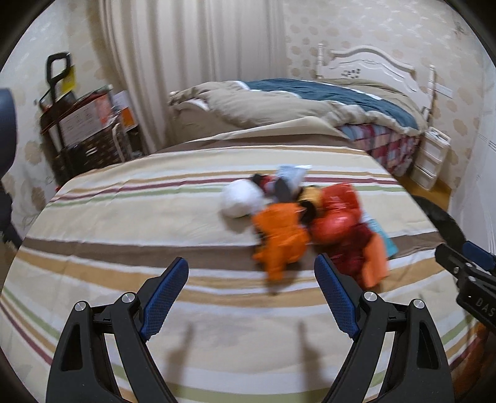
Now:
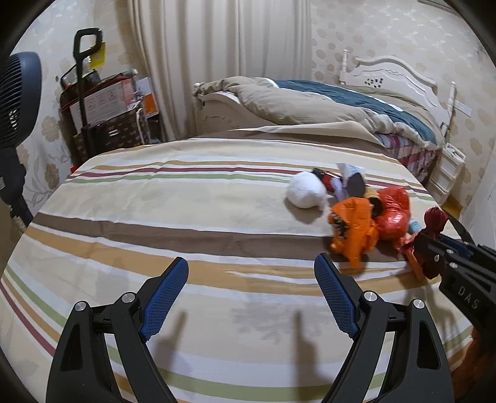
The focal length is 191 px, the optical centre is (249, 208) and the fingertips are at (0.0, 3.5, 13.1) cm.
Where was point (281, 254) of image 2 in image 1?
[206, 265]
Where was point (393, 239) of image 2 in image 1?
[336, 244]
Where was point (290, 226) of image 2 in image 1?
[220, 237]
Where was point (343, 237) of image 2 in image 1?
[264, 247]
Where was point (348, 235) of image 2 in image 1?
[268, 245]
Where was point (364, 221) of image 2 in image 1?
[285, 229]
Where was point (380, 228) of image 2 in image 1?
[316, 233]
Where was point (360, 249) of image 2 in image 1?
[281, 259]
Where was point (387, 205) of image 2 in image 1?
[328, 206]
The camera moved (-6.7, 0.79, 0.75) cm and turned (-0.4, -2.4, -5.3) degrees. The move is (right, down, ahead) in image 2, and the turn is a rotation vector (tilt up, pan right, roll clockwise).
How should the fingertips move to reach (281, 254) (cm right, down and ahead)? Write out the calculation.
In image 1: (206, 265)
Lens distortion: small
With the camera's turn undone = (206, 265) rotated by (0.4, 2.4, 5.3) degrees = (209, 259)
Shift in x = 209 - 281 = -72 px
Pixels from centre = 209 - 249 = -40 px
Depth = (focal length × move right - pixels from centre × move ahead) / shift = (191 × (-6.7) - (-40) × 0.75) / (-72) = (-1279.7 - (-30)) / (-72) = -1249.7 / (-72) = 17.4 cm
Right of the camera ≈ 3.1 cm
Down from the camera ≈ 4.3 cm
Offset = (right, down, depth) - fingertips = (3.1, 4.3, 17.4) - (0.0, 3.5, 13.1) = (3.1, 0.8, 4.3) cm
Between the fingers? no
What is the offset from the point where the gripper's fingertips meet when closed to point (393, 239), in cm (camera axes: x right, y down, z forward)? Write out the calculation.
In image 1: (336, 244)
Lens distortion: too large to triangulate
Estimated depth ≈ 15.7 cm
Right of the camera ≈ 15.3 cm
Down from the camera ≈ 3.3 cm
Offset = (right, down, depth) - fingertips = (15.3, 3.3, 15.7) - (0.0, 3.5, 13.1) = (15.3, -0.2, 2.6) cm
Between the fingers? no
